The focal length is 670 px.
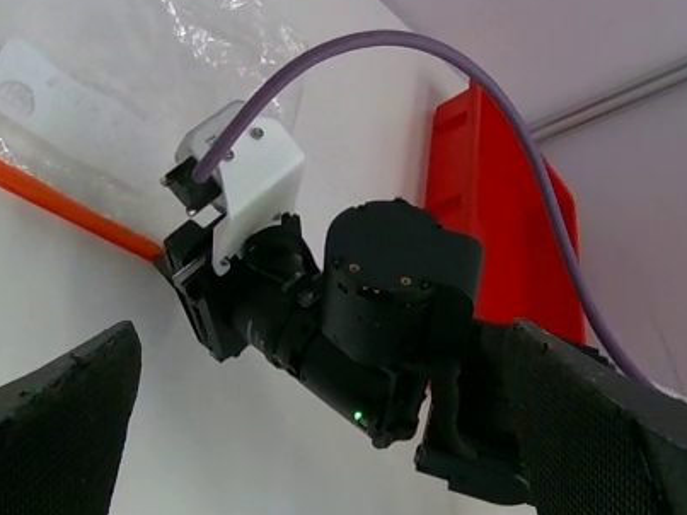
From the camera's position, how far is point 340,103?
2.360 ft

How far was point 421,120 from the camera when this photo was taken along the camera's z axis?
2.856 feet

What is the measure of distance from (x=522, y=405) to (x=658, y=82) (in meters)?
1.07

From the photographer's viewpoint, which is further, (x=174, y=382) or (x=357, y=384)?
(x=174, y=382)

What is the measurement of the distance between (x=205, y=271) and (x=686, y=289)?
81.9cm

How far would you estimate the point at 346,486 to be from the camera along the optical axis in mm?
552

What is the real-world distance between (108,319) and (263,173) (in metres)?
0.17

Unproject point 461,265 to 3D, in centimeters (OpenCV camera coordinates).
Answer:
(4.9, 0.3, 28.0)

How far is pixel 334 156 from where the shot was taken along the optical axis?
0.68 meters

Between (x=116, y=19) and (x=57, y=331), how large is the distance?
249 mm

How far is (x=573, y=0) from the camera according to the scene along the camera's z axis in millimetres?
925

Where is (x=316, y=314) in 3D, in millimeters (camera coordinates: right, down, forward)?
(-15, 28, 332)

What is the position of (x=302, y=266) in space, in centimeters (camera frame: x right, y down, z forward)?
(-2.2, 0.4, 34.2)

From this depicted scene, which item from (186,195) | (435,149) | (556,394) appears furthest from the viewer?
(435,149)

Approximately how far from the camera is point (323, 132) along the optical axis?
0.67 metres

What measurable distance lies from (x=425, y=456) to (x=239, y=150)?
0.17m

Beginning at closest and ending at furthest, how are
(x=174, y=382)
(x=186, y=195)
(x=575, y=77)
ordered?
(x=186, y=195)
(x=174, y=382)
(x=575, y=77)

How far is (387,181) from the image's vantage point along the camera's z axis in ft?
2.47

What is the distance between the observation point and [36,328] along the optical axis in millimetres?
376

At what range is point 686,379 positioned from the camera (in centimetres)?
90.8

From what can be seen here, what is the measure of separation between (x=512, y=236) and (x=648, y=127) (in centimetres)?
30.1

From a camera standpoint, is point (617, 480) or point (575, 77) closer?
point (617, 480)

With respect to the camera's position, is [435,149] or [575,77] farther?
[575,77]
